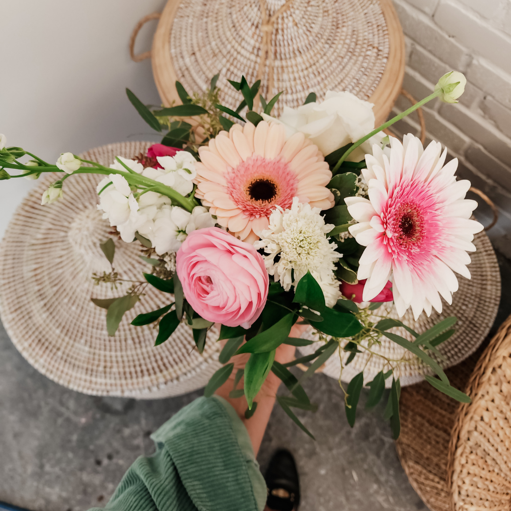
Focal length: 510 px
gripper opening for the peach gerbera daisy at (259, 176)	8.7 cm
approx. length of the pink and white gerbera daisy at (413, 225)	10.9 cm
true distance the peach gerbera daisy at (259, 176) to the pink and white gerbera daisy at (413, 225)	10.7 cm
the pink and white gerbera daisy at (413, 225) camera distance	31.1 cm
measured depth of the peach gerbera daisy at (259, 176)	35.0 cm
